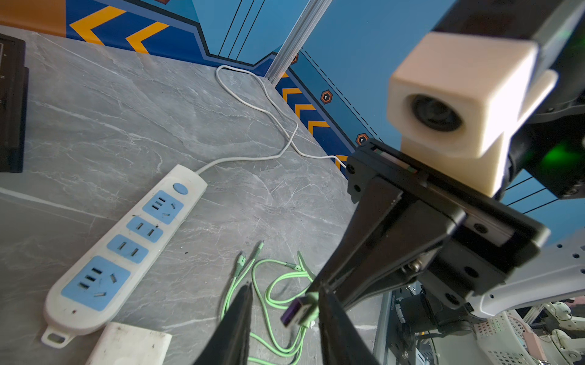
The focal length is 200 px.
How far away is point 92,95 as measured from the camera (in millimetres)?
304

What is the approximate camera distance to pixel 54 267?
0.187 metres

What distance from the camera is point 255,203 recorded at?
15.22 inches

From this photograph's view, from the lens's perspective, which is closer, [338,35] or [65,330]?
[65,330]

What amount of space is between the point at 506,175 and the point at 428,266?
0.081 meters

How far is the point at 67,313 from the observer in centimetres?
15.9

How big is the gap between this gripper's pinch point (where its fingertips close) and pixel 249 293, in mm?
18

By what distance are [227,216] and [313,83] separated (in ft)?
2.019

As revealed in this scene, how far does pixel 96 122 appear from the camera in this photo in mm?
284

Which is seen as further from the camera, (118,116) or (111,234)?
(118,116)

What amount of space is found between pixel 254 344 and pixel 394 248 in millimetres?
237

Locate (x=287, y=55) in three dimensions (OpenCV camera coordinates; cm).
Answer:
(0.5, -43.2, 76.2)

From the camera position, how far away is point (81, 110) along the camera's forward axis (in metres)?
0.282

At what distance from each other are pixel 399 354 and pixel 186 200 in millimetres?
484

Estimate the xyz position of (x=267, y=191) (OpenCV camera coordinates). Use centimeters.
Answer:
(-3.9, 2.4, 42.7)

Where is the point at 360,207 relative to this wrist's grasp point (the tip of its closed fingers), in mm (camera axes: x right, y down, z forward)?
(45, -34, 29)

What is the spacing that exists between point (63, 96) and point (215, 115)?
23.3 centimetres

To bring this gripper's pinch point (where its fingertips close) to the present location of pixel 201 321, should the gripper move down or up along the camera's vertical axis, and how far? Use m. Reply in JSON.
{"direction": "down", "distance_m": 0.102}

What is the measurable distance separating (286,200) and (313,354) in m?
0.250

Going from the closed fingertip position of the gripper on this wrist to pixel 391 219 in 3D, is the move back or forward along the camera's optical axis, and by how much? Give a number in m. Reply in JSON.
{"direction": "forward", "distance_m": 0.034}

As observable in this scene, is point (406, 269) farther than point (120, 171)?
No

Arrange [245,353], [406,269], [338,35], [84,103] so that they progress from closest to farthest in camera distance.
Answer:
1. [245,353]
2. [406,269]
3. [84,103]
4. [338,35]

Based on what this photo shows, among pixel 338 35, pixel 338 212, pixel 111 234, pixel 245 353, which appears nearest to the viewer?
pixel 245 353

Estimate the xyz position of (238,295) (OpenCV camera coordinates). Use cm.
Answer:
(-1.9, 4.4, 8.3)

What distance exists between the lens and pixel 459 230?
116 mm

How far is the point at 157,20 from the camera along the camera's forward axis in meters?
0.426

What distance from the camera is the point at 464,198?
11.2 centimetres
